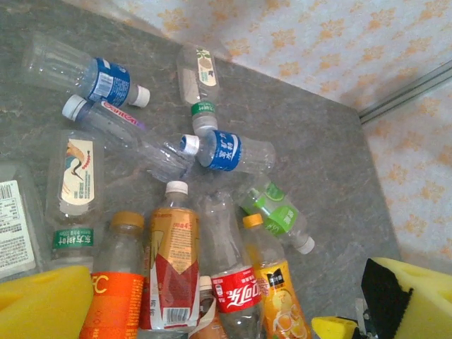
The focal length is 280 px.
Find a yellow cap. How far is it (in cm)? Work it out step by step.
Location: (251, 220)
Edges: (244, 223), (261, 217)
Apparent span = √((261 - 244)² + (223 - 217)²) = 18 px
Physical span ≈ 2.9 cm
Distance = focal length × physical span / apparent span = 280 × 2.9 / 18 = 45.1 cm
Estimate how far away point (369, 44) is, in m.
0.596
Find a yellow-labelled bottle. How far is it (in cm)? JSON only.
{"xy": [284, 321], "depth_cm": 38.0}
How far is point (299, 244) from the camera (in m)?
0.471
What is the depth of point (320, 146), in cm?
66.6
